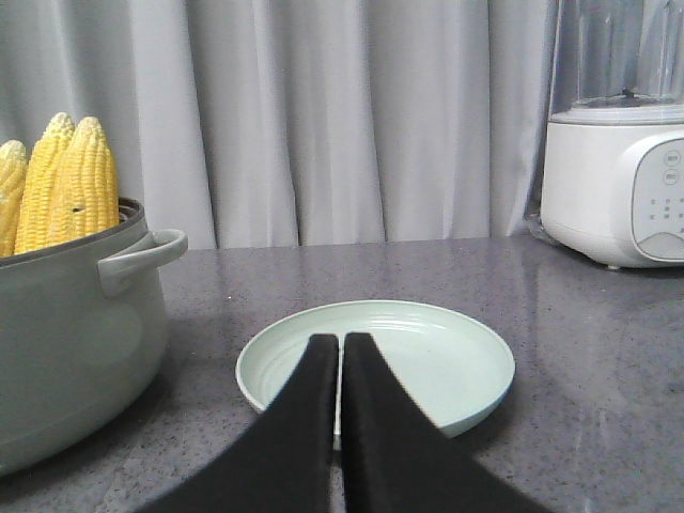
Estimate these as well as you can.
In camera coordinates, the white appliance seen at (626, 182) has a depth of 55.8 cm.
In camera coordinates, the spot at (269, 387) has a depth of 38.1 cm.
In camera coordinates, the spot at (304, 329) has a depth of 45.6 cm.
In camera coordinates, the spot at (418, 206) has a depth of 78.0 cm.
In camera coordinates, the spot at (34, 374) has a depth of 29.4 cm.
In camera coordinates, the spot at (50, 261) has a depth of 29.6 cm.
